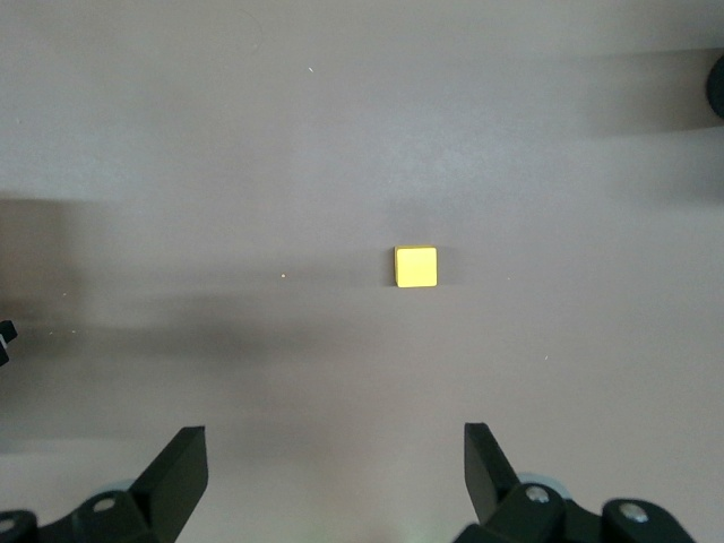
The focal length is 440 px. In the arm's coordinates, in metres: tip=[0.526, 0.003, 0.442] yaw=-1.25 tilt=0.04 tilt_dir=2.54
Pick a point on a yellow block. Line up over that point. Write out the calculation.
Yellow block: at (415, 260)
Spot straight below the gripper: (364, 270)
Gap right in the picture ≈ 0.067 m
Gap up in the picture ≈ 0.019 m
Picture right, in the arm's axes = (cos(yaw), sin(yaw)) = (cos(-1.25), sin(-1.25)) = (0.315, -0.949)
Picture up, in the arm's axes = (-sin(yaw), cos(yaw)) = (0.949, 0.315)
Move = gap right · picture right + gap up · picture up = 0.067 · (0.315, -0.949) + 0.019 · (0.949, 0.315) = (0.039, -0.058) m
New position = tip + move = (0.526, 0.003) + (0.039, -0.058) = (0.565, -0.055) m
Length of the move = √(0.039² + (-0.058)²) = 0.070 m
Lined up before the move (within 0.02 m)? 0.070 ≥ 0.02, so no
